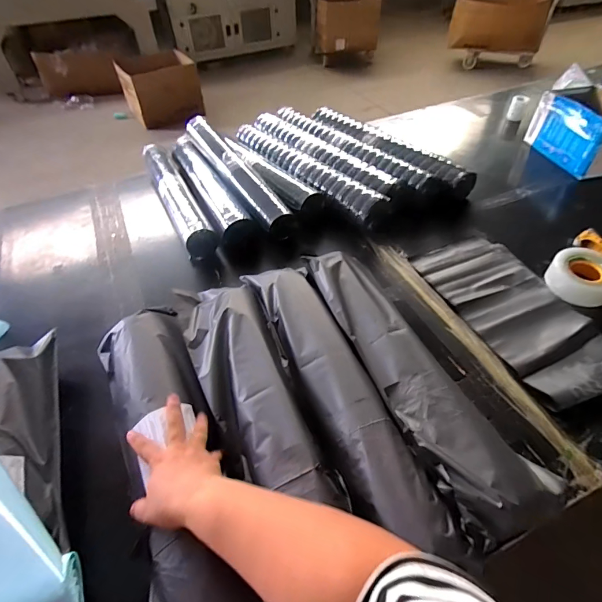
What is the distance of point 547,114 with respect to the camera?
3.773 ft

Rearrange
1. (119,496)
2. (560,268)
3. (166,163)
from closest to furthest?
(119,496) < (560,268) < (166,163)

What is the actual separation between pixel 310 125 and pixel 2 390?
1018mm

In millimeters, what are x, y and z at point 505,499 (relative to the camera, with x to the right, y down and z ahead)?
(233, 226, 426)

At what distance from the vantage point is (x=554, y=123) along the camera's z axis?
3.722 ft

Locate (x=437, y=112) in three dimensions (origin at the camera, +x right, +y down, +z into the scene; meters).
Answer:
(0.521, -0.720, 1.431)

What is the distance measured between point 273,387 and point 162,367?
0.189m

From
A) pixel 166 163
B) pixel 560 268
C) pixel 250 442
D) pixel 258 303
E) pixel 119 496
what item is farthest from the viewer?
pixel 166 163

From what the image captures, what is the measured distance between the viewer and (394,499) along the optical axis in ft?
1.433

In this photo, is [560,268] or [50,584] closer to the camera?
[50,584]

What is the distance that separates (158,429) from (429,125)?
1.396m

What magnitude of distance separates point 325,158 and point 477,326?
1.962 feet

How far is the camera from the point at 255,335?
0.596 meters

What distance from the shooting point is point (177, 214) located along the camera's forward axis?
87.7 cm

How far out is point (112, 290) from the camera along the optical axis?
0.811m

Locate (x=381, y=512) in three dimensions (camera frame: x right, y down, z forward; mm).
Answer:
(94, 249, 439)

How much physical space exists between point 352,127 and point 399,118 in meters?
0.364

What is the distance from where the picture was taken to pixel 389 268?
83.7cm

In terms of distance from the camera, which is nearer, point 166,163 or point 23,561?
point 23,561

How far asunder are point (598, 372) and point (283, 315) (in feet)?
1.801

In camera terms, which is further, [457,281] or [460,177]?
[460,177]

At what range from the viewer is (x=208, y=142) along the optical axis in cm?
102.5

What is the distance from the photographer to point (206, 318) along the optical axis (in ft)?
2.117
